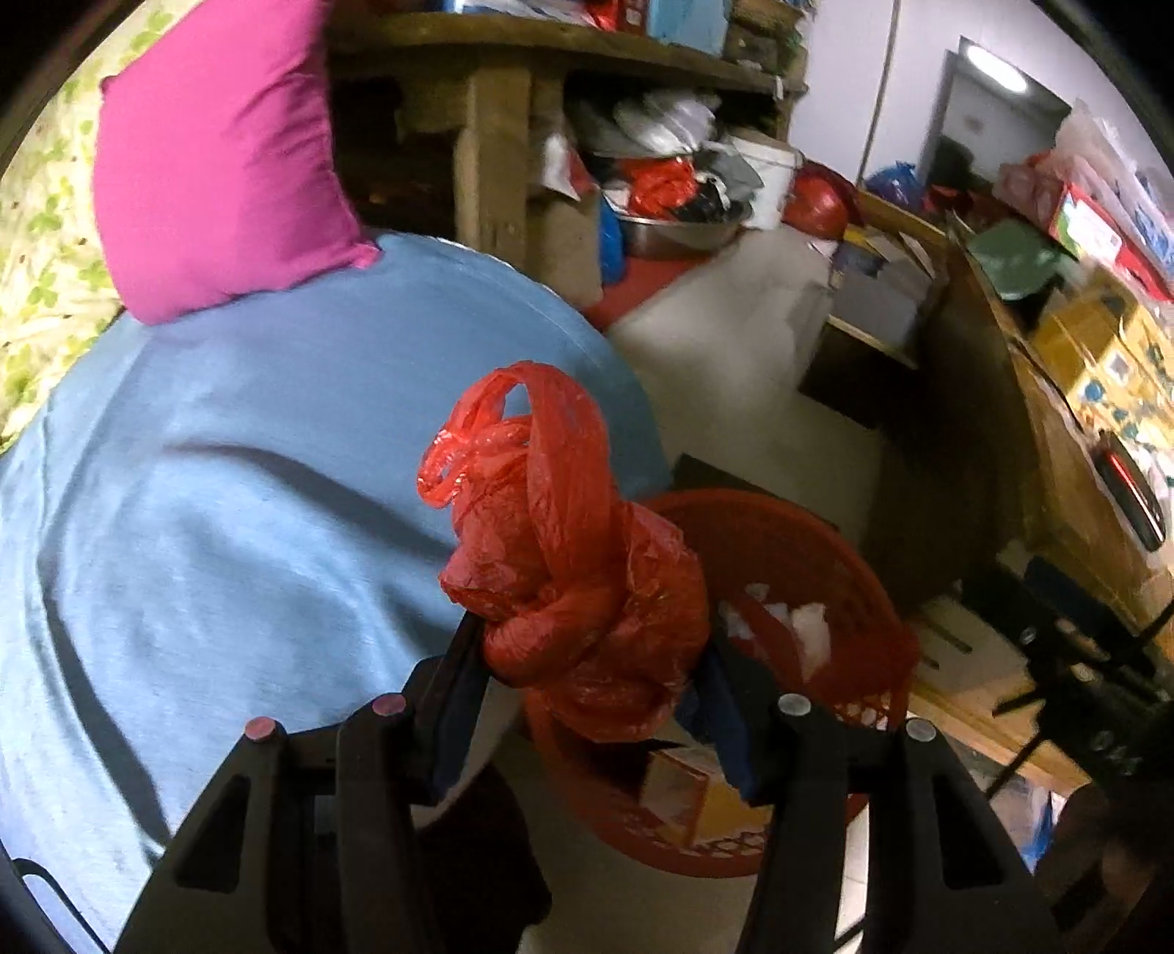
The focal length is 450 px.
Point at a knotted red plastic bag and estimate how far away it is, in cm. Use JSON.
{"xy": [569, 580], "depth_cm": 9.4}
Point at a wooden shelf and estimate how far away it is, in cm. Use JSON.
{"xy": [500, 147], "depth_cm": 43.2}
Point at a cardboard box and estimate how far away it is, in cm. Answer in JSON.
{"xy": [679, 789], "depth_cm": 19.9}
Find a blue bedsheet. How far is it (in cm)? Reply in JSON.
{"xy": [221, 514], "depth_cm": 18.4}
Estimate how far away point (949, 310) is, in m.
0.551
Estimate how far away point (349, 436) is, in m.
0.224
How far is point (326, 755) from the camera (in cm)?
6.3
